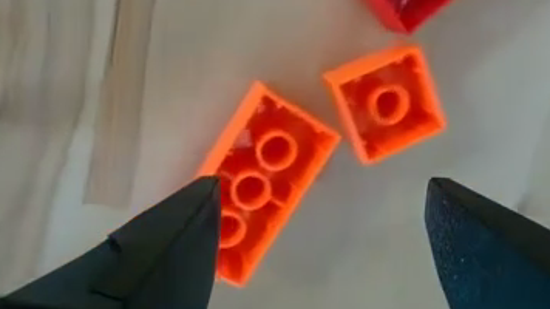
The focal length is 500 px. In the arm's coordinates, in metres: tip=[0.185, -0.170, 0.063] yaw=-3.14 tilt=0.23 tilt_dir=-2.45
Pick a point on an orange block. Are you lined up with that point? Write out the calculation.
Orange block: pixel (271, 152)
Spot straight below the gripper: (284, 136)
Error right in the image ~ -0.004 m
Error up in the image ~ -0.006 m
Image right, in the arm's axes = (cos(yaw), sin(yaw)) = (cos(-3.14), sin(-3.14)) = (-1.000, -0.002)
Image up, in the arm's axes = (-sin(yaw), cos(yaw)) = (0.002, -1.000)
Move = error right * image right + error up * image up = -0.004 * (-1.000, -0.002) + (-0.006) * (0.002, -1.000) = (0.004, 0.006) m
Target = tip + move = (0.185, -0.170) + (0.004, 0.006) = (0.189, -0.164) m
Distance to move = sqrt(0.004**2 + 0.006**2) = 0.007 m
Lined up (within 0.02 m)? 0.007 < 0.02, so yes
